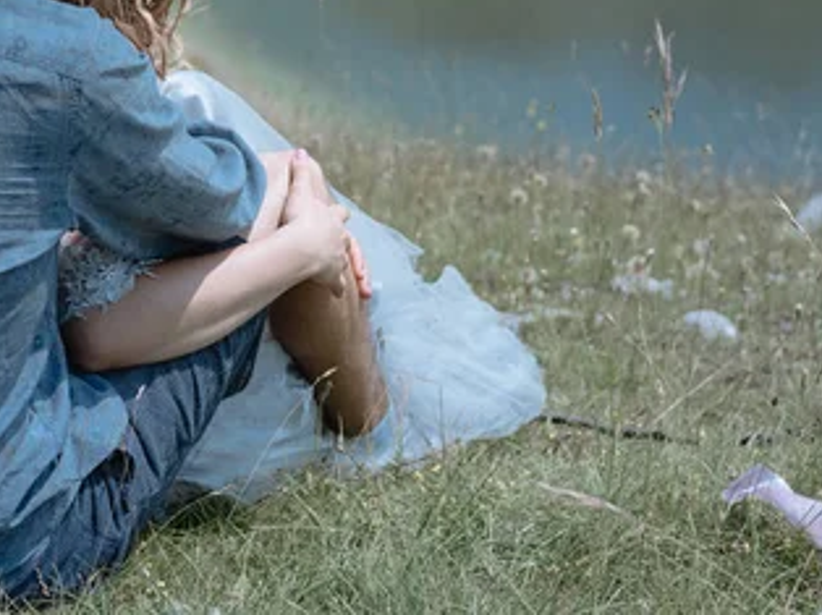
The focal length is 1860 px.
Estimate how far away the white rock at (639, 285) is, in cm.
541.8
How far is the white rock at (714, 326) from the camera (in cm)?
516.4
